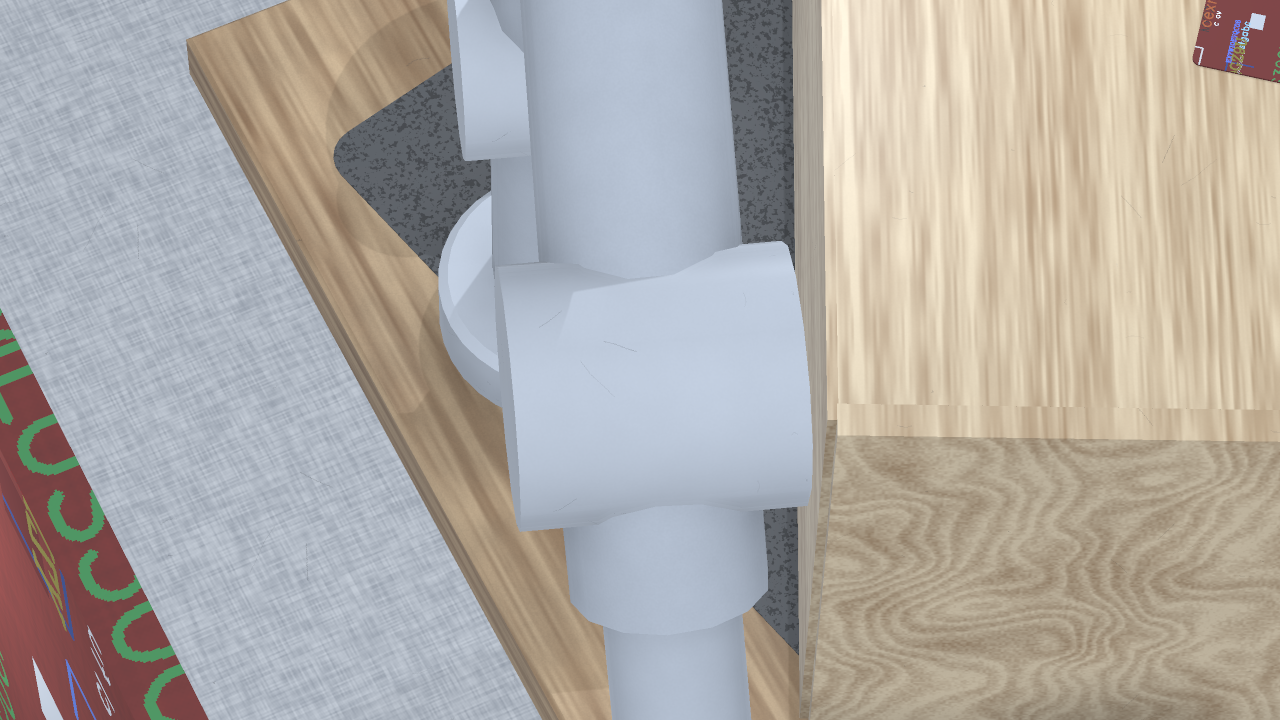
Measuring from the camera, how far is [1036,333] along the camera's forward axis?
180.0 cm

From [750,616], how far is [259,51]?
344 millimetres

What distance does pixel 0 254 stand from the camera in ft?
9.695

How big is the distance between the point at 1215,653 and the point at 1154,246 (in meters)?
0.182

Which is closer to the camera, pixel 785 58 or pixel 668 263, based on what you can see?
pixel 668 263

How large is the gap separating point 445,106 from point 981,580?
385mm

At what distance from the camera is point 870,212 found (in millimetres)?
1827

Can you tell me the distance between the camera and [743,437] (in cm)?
149.3

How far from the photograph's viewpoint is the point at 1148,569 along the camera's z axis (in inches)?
73.10

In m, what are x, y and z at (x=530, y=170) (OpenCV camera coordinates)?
(-0.042, -0.073, 1.929)

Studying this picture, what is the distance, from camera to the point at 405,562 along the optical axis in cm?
284.9

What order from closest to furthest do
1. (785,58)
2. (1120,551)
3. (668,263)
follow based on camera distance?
(668,263)
(1120,551)
(785,58)

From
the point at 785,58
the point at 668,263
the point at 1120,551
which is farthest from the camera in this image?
the point at 785,58

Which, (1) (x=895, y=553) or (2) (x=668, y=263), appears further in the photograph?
(1) (x=895, y=553)

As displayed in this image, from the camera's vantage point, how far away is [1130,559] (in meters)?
1.850

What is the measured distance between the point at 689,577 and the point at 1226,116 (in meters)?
0.416

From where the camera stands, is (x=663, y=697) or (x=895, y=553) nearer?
(x=663, y=697)

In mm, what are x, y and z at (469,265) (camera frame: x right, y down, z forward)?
(-70, -39, 2041)

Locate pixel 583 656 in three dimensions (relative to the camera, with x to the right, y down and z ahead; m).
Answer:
(-0.023, 0.118, 1.987)

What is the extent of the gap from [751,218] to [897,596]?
272mm

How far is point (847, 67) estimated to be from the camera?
73.26 inches

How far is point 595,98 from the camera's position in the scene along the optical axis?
1522 millimetres

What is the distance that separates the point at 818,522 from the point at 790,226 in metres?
0.279
